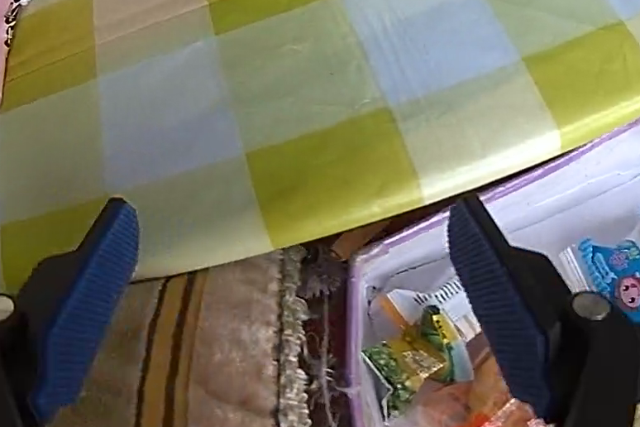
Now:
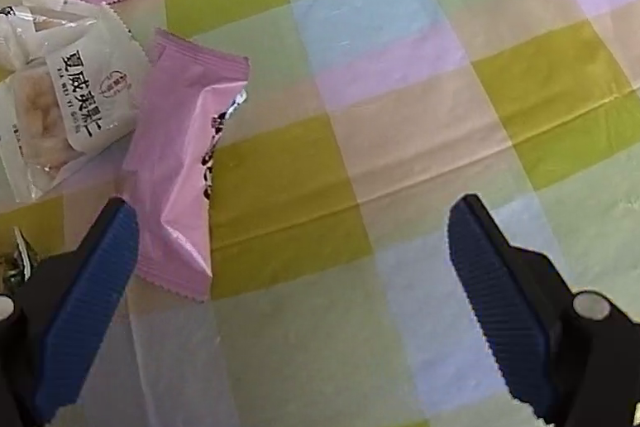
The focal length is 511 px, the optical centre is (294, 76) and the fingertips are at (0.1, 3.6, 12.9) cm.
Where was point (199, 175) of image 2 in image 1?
[2, 30]
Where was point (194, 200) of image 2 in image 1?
out of view
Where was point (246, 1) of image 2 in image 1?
out of view
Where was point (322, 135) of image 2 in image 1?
[86, 2]
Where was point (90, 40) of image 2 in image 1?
out of view
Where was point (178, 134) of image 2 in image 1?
out of view
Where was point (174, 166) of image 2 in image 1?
out of view
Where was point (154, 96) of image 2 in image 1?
out of view
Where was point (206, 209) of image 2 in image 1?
[4, 53]
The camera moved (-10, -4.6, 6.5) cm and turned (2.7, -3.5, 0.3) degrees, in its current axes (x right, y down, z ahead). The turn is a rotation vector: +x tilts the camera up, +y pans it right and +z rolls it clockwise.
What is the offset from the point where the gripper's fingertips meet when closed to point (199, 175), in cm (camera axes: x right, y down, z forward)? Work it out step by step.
In image 1: (2, 30)
Lens distortion: too large to triangulate
Estimated depth: about 16.9 cm
Right of the camera = (x - centre x) * depth / focal length = (199 - 294) * 16.9 / 511 = -3.1 cm
Down from the camera = (y - centre y) * depth / focal length = (175 - 76) * 16.9 / 511 = 3.3 cm
Offset = (right, down, depth) - fingertips = (-3.1, 3.3, 16.9) - (0.1, 3.6, 12.9) = (-3.2, -0.3, 4.0) cm
Between the fingers? no
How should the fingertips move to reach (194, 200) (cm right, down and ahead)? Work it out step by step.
In image 1: out of view, so can't triangulate
Estimated depth: about 16.6 cm
Right of the camera: about -3.4 cm
Down from the camera: about 4.2 cm
Offset = (right, down, depth) - fingertips = (-3.4, 4.2, 16.6) - (0.1, 3.6, 12.9) = (-3.5, 0.6, 3.7) cm
Between the fingers? no
